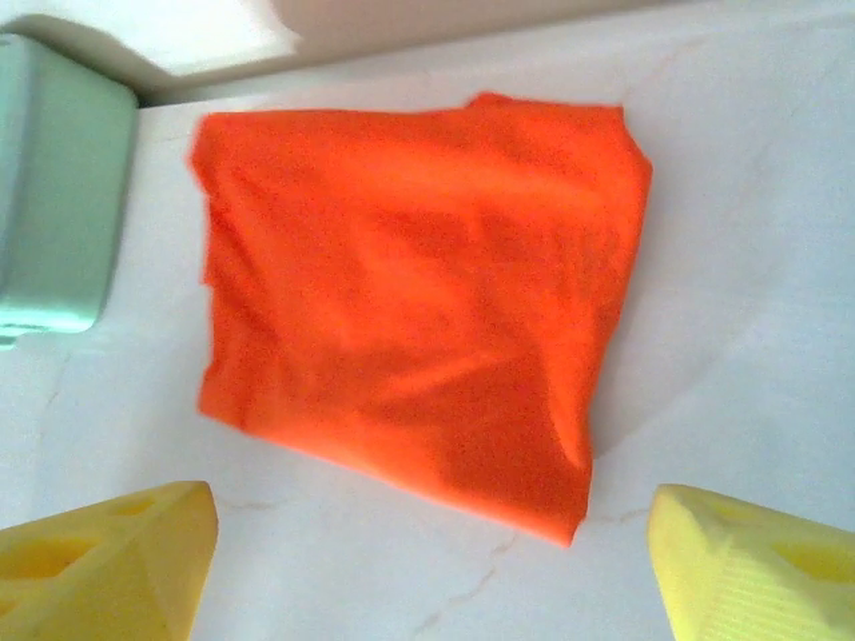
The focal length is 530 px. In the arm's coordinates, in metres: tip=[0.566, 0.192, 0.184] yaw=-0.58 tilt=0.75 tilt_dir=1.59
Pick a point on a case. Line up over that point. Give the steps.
Case: at (55, 187)
Going straight down, the gripper lands at: (592, 438)
Offset right in the picture ~ -0.386 m
Offset up in the picture ~ 0.171 m
Picture right, in the arm's axes = (cos(yaw), sin(yaw)) = (cos(-0.58), sin(-0.58)) = (0.836, -0.548)
Picture up, in the arm's axes = (-sin(yaw), cos(yaw)) = (0.548, 0.836)
Move = offset right * picture right + offset up * picture up = -0.386 * (0.836, -0.548) + 0.171 * (0.548, 0.836) = (-0.229, 0.354) m
Goal = tip + move = (0.566, 0.192) + (-0.229, 0.354) = (0.337, 0.546) m
Length of the move = sqrt((-0.229)**2 + 0.354**2) = 0.422 m
Lined up to begin with (within 0.02 m)? 0.422 >= 0.02, so no
